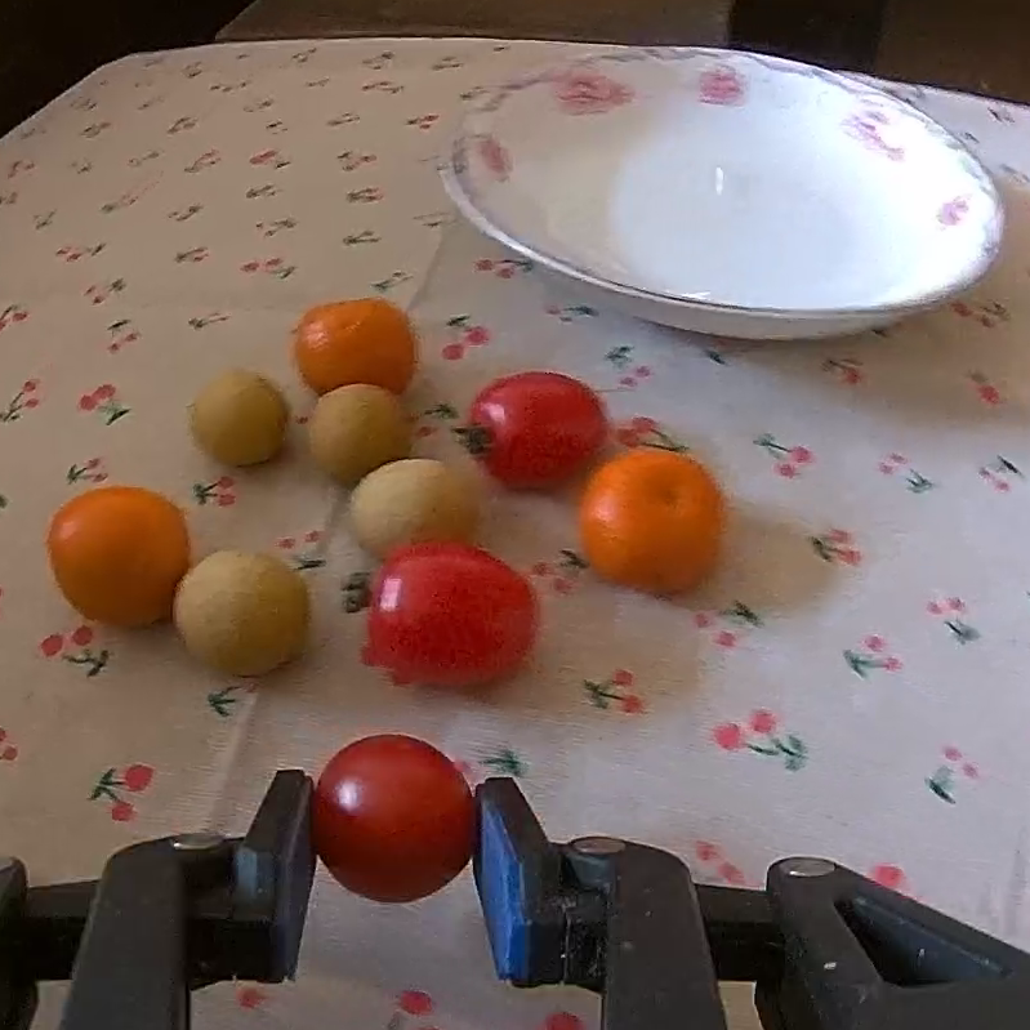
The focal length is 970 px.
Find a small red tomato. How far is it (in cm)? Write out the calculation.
Pixel: (391, 816)
Opposite edges: (394, 735), (394, 901)
Span in pixels = 901 − 735 = 166 px
Real span ≈ 2.5 cm
Depth = focal length × real span / span in pixels = 970 × 2.5 / 166 = 14.6 cm
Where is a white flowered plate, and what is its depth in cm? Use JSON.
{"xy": [727, 194], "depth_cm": 31.2}
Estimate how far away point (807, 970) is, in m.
0.072
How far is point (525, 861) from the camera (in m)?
0.107
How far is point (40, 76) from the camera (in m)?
0.493
